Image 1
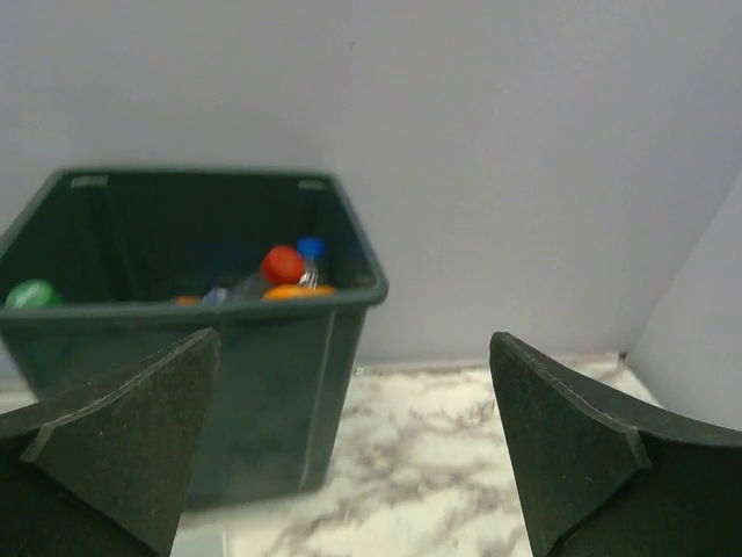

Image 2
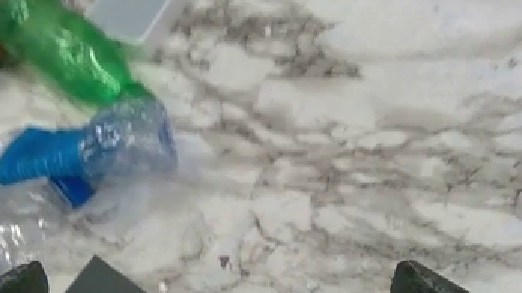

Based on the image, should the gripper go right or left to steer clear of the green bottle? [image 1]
right
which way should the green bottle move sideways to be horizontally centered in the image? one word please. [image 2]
right
